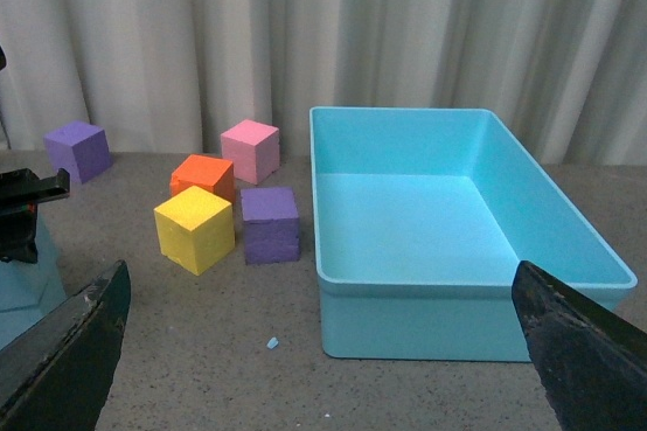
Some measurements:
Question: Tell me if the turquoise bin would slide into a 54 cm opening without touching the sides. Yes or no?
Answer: Yes

